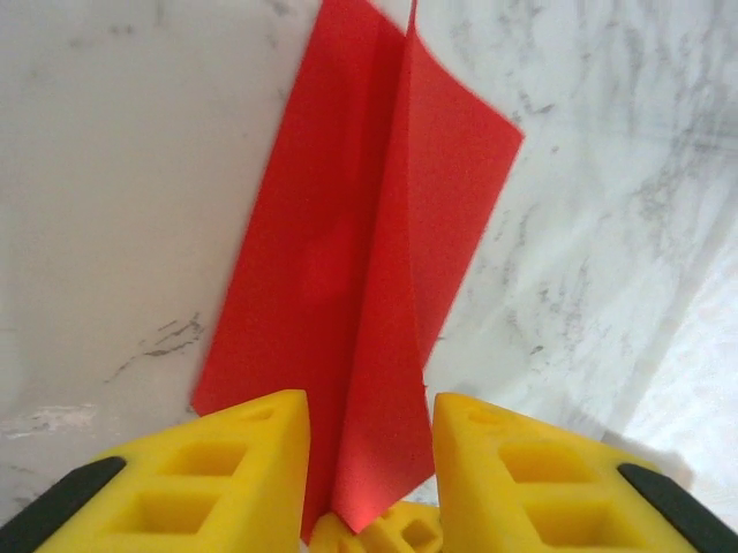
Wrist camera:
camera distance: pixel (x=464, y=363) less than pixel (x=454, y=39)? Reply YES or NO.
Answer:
NO
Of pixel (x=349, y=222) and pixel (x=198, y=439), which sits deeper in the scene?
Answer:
pixel (x=349, y=222)
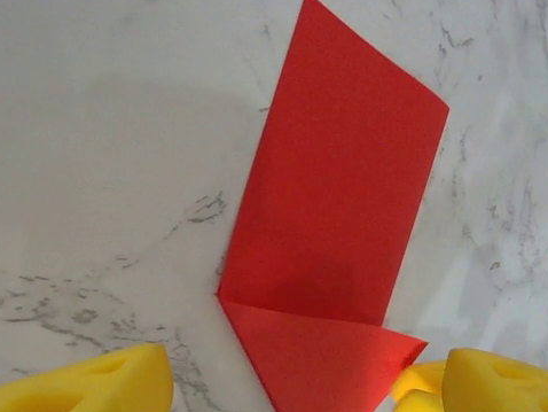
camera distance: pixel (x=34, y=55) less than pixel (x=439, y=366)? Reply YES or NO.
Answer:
YES
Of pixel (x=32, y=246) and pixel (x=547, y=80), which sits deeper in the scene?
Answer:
pixel (x=547, y=80)
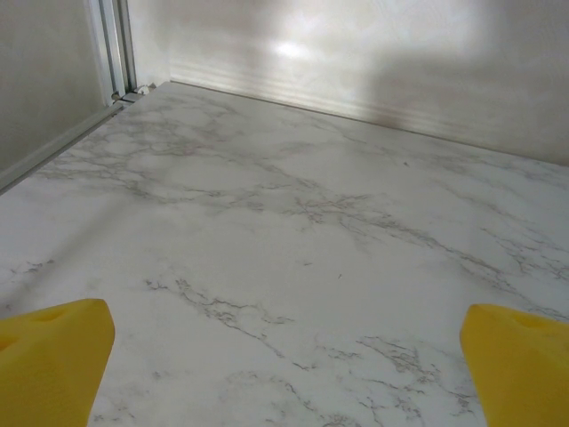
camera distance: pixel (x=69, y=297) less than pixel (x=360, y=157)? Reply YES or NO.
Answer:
YES
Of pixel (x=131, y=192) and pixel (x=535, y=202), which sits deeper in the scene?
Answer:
pixel (x=535, y=202)
